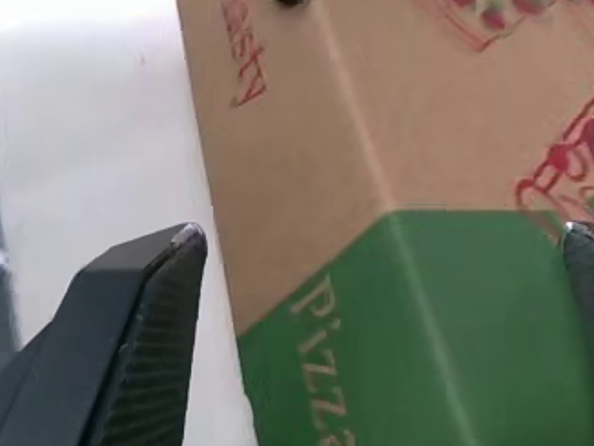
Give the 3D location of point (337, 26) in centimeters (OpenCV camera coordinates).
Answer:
(0.7, -3.6, 12.8)

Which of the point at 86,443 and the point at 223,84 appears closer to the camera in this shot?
the point at 86,443

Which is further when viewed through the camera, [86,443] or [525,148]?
[525,148]

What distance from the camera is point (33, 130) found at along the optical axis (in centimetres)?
25.5

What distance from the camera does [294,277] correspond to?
125 mm

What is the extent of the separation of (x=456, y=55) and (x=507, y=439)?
0.073 meters

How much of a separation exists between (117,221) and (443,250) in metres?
0.153

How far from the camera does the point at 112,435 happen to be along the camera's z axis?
2.53 inches

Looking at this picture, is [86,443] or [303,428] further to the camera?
[303,428]

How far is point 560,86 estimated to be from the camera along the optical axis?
0.138 meters

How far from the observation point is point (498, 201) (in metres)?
0.114

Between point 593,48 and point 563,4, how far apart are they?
14 mm

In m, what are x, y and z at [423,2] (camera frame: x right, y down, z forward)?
(0.025, -0.044, 0.140)

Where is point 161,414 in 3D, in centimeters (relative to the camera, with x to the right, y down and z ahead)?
(-1.5, 2.1, 8.0)

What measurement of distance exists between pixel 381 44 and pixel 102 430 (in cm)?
8.9

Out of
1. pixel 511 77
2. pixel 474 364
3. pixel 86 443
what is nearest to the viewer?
pixel 86 443

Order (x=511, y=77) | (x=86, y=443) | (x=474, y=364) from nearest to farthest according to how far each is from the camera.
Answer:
(x=86, y=443)
(x=474, y=364)
(x=511, y=77)

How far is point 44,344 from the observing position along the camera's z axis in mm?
69

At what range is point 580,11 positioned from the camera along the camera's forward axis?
0.512 ft

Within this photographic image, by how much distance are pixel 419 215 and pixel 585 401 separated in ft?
0.115

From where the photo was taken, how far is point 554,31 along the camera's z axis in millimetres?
149

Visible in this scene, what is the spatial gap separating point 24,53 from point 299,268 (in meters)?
0.195

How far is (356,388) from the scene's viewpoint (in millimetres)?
108
